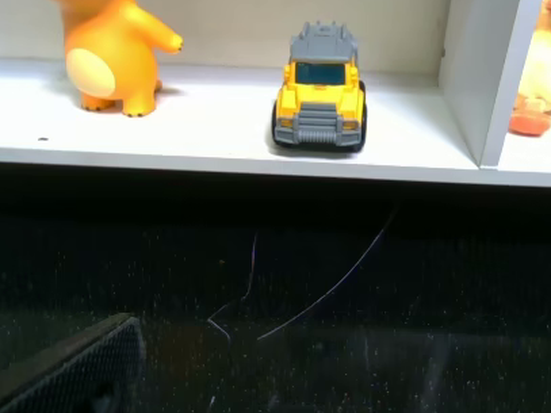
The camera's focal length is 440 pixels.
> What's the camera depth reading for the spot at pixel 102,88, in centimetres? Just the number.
34
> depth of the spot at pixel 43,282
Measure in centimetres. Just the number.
35
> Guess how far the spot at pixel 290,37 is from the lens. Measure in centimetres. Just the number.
44
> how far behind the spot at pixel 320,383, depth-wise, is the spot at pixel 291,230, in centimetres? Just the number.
13
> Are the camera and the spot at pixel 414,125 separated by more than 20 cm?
Yes.
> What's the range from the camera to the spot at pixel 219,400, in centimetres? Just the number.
25
